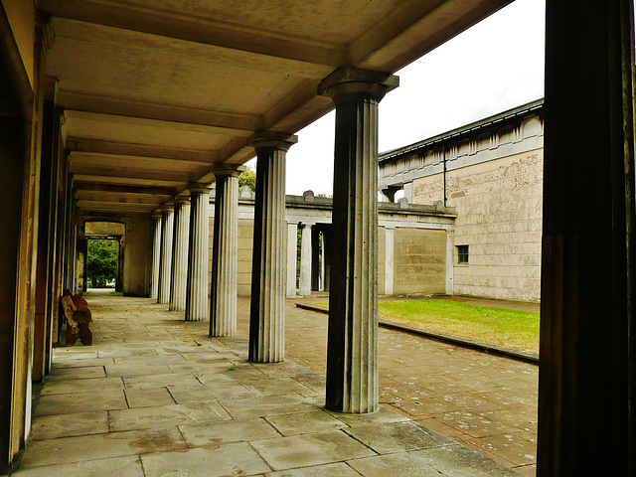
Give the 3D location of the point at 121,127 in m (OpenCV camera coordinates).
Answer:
(-3.69, -2.08, 9.45)

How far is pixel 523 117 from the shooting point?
2350cm

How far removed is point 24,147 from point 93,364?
15.7 ft

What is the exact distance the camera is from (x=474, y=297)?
85.4 ft

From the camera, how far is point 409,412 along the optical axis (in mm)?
5656

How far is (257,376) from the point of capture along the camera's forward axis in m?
7.25

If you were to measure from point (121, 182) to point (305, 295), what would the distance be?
1132 centimetres

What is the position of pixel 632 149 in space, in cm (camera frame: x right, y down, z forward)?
(163, -46, 260)

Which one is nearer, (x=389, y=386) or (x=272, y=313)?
(x=389, y=386)

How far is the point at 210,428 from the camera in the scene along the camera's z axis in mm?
4926

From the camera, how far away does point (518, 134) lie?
78.1 feet

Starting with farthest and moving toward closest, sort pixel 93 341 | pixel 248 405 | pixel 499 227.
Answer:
pixel 499 227 → pixel 93 341 → pixel 248 405

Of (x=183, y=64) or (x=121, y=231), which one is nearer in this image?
(x=183, y=64)

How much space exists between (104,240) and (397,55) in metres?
39.5

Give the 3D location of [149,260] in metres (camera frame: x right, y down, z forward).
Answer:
(-7.83, 1.04, 23.38)

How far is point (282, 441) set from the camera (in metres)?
4.58

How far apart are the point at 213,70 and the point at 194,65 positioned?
27 cm

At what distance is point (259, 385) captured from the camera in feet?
22.0

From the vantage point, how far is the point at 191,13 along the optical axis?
4930mm

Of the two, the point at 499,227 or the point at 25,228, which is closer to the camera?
the point at 25,228

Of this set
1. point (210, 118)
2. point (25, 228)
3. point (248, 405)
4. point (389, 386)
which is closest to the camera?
point (25, 228)

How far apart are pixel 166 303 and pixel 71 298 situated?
9.33m

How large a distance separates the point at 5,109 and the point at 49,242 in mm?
3291
